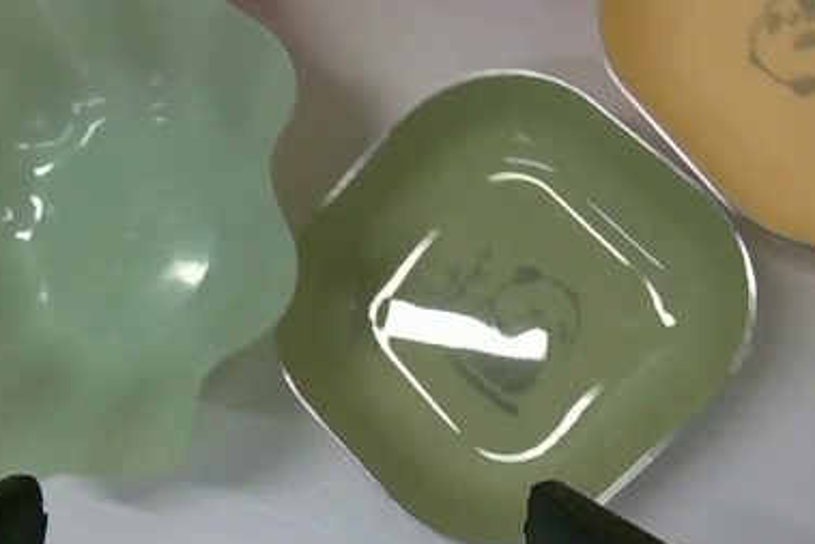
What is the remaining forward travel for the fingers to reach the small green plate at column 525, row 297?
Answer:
147 mm.
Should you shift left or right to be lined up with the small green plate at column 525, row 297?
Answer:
Right.
